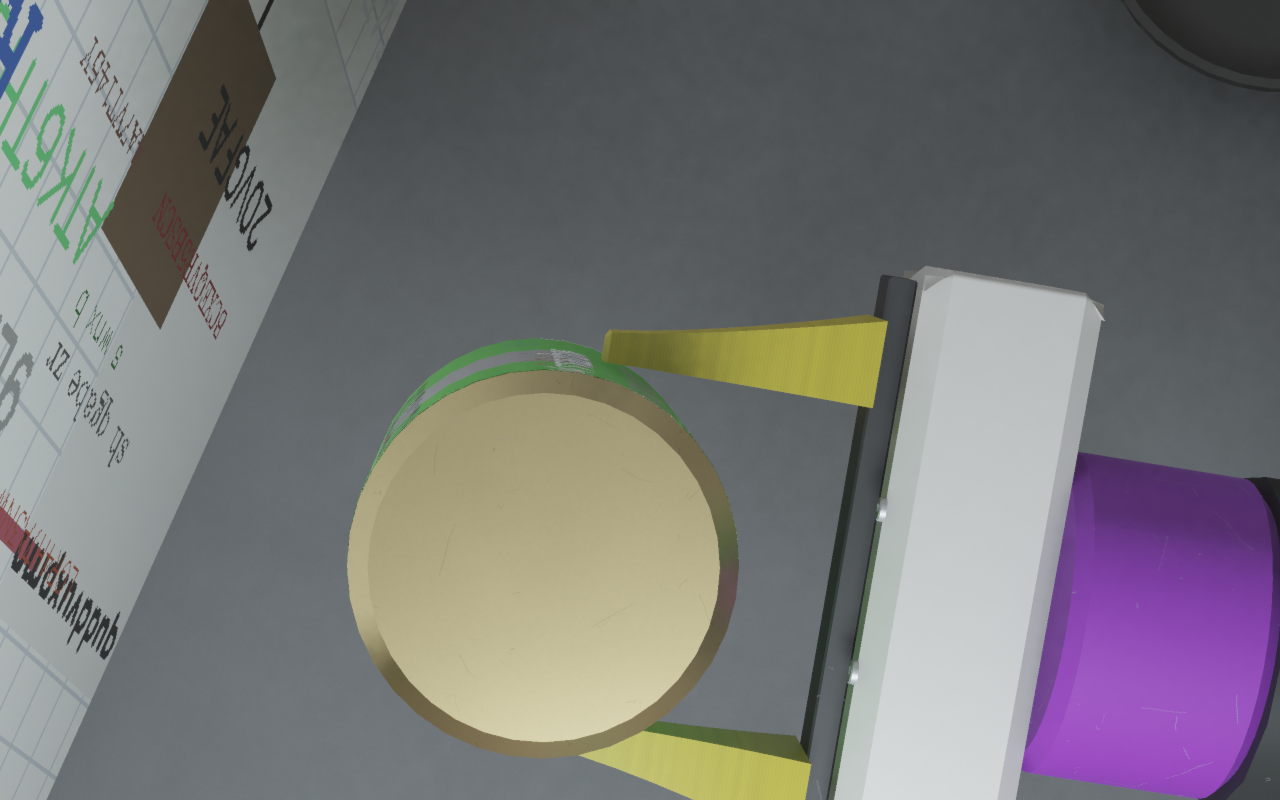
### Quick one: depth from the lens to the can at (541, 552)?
0.501m

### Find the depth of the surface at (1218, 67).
0.777m

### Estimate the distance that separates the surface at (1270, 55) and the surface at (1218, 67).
0.034m

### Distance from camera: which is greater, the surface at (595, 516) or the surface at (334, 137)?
the surface at (334, 137)

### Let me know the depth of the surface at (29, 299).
0.600m

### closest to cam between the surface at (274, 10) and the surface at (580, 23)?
the surface at (274, 10)

